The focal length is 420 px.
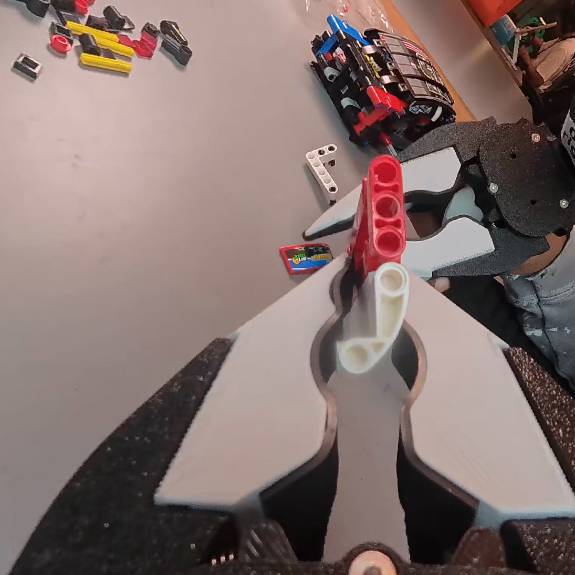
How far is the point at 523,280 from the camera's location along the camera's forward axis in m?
0.329

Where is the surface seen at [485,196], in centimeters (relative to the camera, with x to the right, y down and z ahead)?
(12.0, -5.4, 23.7)

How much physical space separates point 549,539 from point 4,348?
0.501 ft

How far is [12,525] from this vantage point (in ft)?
0.411

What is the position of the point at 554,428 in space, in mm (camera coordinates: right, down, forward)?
(48, 25, 67)

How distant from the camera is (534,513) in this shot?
0.182ft

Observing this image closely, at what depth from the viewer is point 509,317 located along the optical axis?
1.187ft

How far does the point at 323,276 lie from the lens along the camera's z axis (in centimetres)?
11.8

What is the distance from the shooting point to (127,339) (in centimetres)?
16.9

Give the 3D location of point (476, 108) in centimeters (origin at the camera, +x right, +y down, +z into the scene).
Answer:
(31.7, -29.4, 66.2)

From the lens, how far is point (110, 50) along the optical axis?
0.240 metres

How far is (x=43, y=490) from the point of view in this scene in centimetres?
13.2

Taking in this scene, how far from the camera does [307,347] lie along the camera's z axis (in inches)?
3.74
